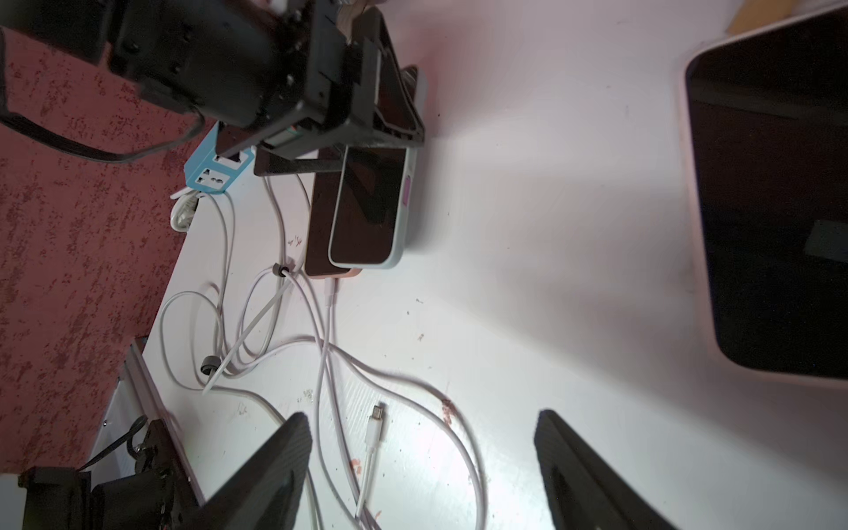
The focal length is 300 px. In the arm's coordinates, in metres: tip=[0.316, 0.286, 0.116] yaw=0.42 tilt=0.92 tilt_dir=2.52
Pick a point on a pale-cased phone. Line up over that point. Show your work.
Pale-cased phone: pixel (367, 216)
Where the gripper would land: (517, 397)
Error right in the picture ≈ -0.090 m
Error up in the picture ≈ 0.117 m
Picture right, in the arm's axes = (cos(yaw), sin(yaw)) = (cos(0.42), sin(0.42)) = (0.913, 0.408)
Picture up, in the arm's axes = (-sin(yaw), cos(yaw)) = (-0.408, 0.913)
Move = error right · picture right + error up · picture up = -0.090 · (0.913, 0.408) + 0.117 · (-0.408, 0.913) = (-0.130, 0.070) m
Target = tip + move = (0.316, 0.286) + (-0.130, 0.070) = (0.186, 0.356) m
Length of the move = √((-0.130)² + 0.070²) = 0.148 m
Lined up already (within 0.02 m)? 0.148 ≥ 0.02, so no
